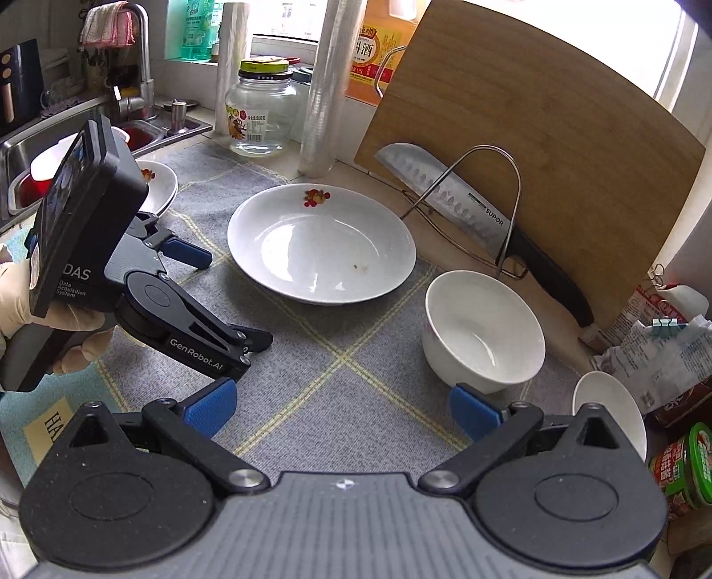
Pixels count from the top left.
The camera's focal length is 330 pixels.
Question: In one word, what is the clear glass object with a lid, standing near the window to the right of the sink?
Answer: Jar

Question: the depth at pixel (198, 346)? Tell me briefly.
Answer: Relative to the camera, pixel (198, 346) sits at a depth of 16.3 centimetres.

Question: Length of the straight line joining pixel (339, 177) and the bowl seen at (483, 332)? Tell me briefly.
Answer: Straight-line distance, pixel (339, 177) to the bowl seen at (483, 332): 30.7 centimetres.

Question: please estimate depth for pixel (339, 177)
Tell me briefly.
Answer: Pixel (339, 177) sits 46.1 centimetres from the camera.

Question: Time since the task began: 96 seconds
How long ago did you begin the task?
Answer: I began the task 96 seconds ago.

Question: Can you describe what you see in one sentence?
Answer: A kitchen counter covered with a grey checked cloth holds white dishes, a knife in a wire rack and a wooden board, with a gloved hand holding a black gripper device on the left and a sink behind it.

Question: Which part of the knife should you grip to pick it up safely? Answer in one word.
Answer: Handle

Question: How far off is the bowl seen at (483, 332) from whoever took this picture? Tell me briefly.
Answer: The camera is separated from the bowl seen at (483, 332) by 28.7 centimetres.

